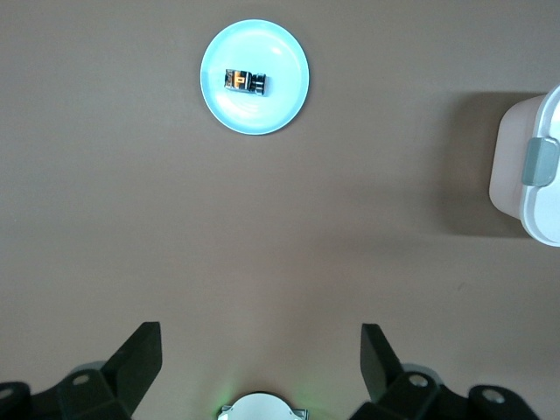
Question: Say the depth of point <475, 169>.
(A) 125.2 centimetres
(B) 29.5 centimetres
(C) 258.0 centimetres
(D) 60.8 centimetres
Answer: D

Question: I need the actual distance from point <113, 147> to point <30, 173>, not the on-screen one.
(A) 8.5 centimetres
(B) 4.2 centimetres
(C) 17.4 centimetres
Answer: C

Question: Range to point <30, 173>?
(A) 259.4 centimetres
(B) 128.6 centimetres
(C) 31.6 centimetres
(D) 63.8 centimetres
Answer: D

Question: Camera-to-point <60, 87> range?
(A) 33.3 centimetres
(B) 18.4 centimetres
(C) 60.2 centimetres
Answer: C

Question: What's the depth to point <477, 315>?
(A) 66.7 centimetres
(B) 31.1 centimetres
Answer: A

Question: Report the point-to-point distance between point <477, 315> and point <354, 49>.
(A) 37.0 centimetres
(B) 55.6 centimetres
Answer: B

Question: From where this photo was taken, how far away is point <113, 147>?
(A) 62.2 centimetres
(B) 93.0 centimetres
(C) 41.6 centimetres
(D) 139.0 centimetres
Answer: A

Question: I need to know if point <354, 49> is closer than 26 centimetres to the camera.
(A) No
(B) Yes
Answer: A

